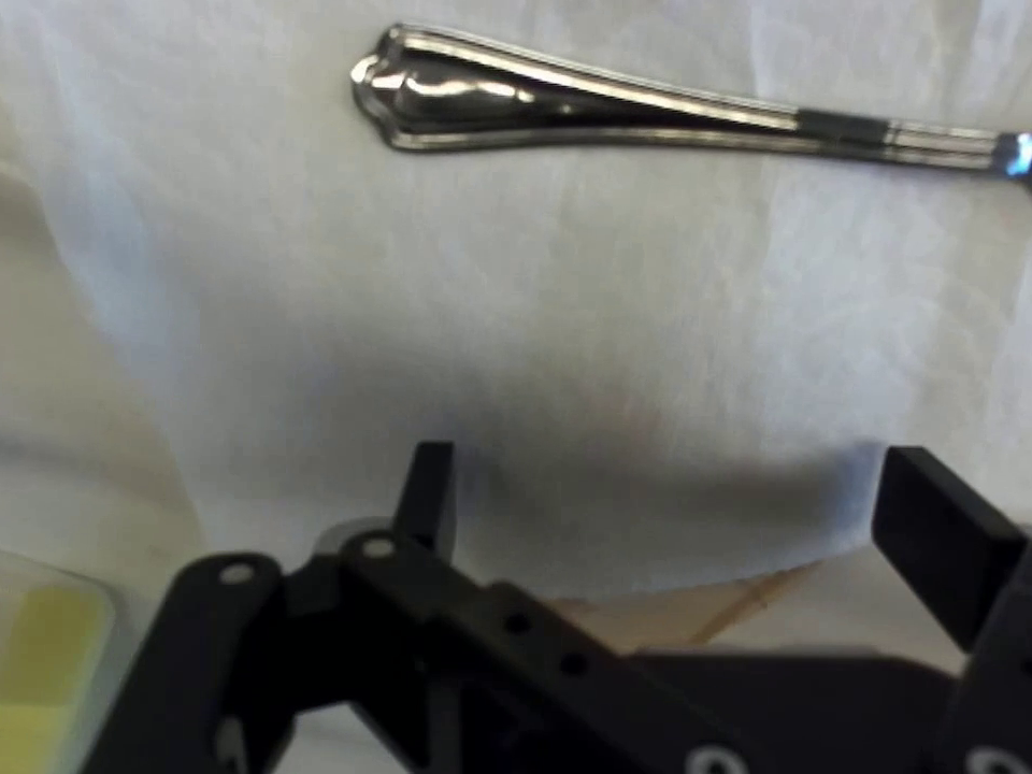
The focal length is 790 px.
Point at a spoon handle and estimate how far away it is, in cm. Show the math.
Pixel: (459, 92)
Opposite edges: (353, 80), (1011, 163)
Size in pixels = sqrt((1011 - 353)^2 + (163 - 80)^2) = 663 px
Actual size: about 11.2 cm
Depth = focal length * actual size / size in pixels = 790 * 11.2 / 663 = 13.3 cm
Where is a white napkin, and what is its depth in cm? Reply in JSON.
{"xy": [674, 324], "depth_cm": 15.0}
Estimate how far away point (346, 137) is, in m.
0.133
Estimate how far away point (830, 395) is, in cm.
15.8
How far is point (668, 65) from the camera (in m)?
0.128
